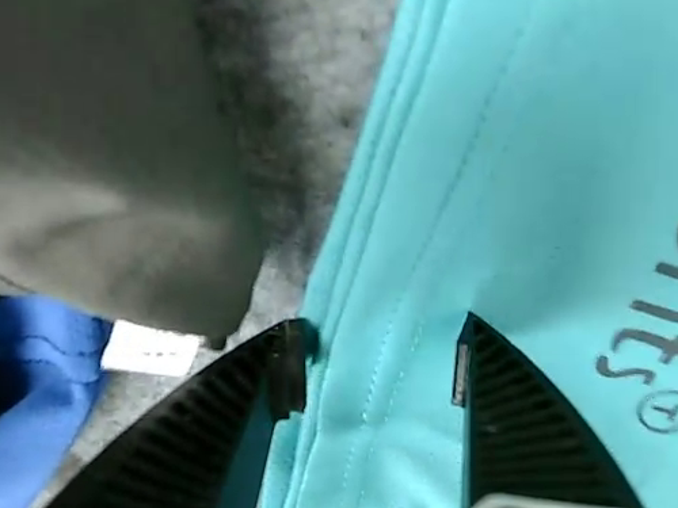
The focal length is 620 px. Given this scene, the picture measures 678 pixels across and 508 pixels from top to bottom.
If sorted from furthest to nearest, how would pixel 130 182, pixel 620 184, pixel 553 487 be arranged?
pixel 620 184
pixel 553 487
pixel 130 182

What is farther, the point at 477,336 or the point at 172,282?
the point at 477,336

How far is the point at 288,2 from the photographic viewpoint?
9.7 centimetres

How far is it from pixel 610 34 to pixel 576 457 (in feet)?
0.208

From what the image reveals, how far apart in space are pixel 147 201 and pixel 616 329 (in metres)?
0.092

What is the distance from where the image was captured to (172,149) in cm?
6.7

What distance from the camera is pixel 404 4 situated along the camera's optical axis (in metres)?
0.097

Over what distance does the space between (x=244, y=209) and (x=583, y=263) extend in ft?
0.215

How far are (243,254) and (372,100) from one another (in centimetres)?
3.6

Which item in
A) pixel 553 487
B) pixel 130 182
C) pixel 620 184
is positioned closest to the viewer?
pixel 130 182

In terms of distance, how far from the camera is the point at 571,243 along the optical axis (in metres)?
0.112

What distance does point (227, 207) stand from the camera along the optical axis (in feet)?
0.260

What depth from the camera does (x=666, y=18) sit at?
3.69 inches

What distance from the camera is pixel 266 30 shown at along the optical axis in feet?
0.325

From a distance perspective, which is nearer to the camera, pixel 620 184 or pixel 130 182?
pixel 130 182

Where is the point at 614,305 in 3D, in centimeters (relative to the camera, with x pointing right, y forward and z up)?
(5.1, 11.6, -1.0)

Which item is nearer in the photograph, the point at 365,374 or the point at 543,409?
the point at 543,409

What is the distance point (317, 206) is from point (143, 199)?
0.174ft

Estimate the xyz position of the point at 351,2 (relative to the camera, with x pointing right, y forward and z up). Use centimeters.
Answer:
(0.2, 9.7, 4.0)

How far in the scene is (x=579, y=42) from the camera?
0.096 metres

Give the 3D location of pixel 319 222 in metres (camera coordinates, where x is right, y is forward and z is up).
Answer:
(-0.004, 0.118, 0.006)

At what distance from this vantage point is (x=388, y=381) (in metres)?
0.125

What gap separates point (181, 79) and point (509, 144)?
59 millimetres
